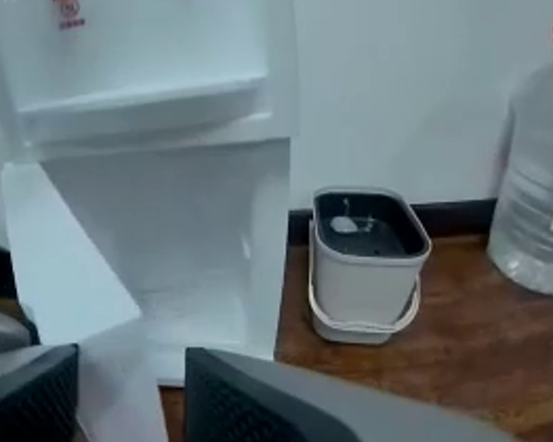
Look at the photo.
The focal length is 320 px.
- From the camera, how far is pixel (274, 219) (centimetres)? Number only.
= 37.2
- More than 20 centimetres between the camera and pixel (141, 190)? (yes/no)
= Yes
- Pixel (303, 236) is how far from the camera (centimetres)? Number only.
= 74.3
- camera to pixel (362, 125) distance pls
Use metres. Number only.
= 0.679
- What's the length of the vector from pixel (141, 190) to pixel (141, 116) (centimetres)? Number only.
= 11.0
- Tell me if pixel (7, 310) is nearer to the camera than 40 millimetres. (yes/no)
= No
